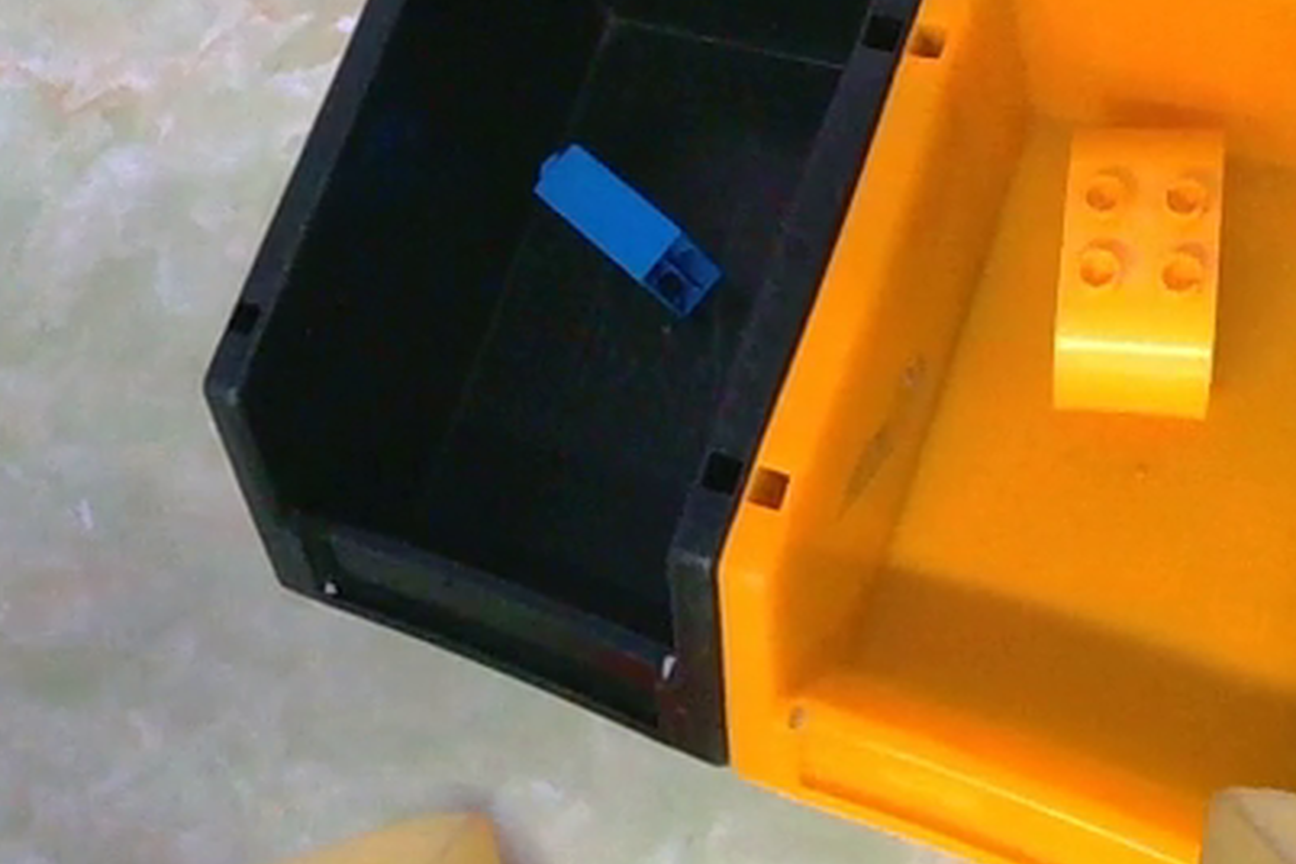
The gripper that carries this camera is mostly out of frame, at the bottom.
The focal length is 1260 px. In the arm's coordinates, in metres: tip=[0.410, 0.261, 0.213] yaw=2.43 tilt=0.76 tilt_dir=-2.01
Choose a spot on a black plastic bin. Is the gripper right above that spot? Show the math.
Black plastic bin: pixel (304, 336)
Spot straight below the gripper: (1051, 785)
Error right in the picture ≈ -0.150 m
Error up in the picture ≈ 0.096 m
Picture right, in the arm's axes = (cos(yaw), sin(yaw)) = (cos(2.43), sin(2.43)) = (-0.757, 0.653)
Picture up, in the arm's axes = (-sin(yaw), cos(yaw)) = (-0.653, -0.757)
Move = error right · picture right + error up · picture up = -0.150 · (-0.757, 0.653) + 0.096 · (-0.653, -0.757) = (0.051, -0.171) m
Target = tip + move = (0.410, 0.261) + (0.051, -0.171) = (0.461, 0.090) m
Length of the move = √(0.051² + (-0.171)²) = 0.178 m
Lined up (within 0.02 m)? 0.178 ≥ 0.02, so no
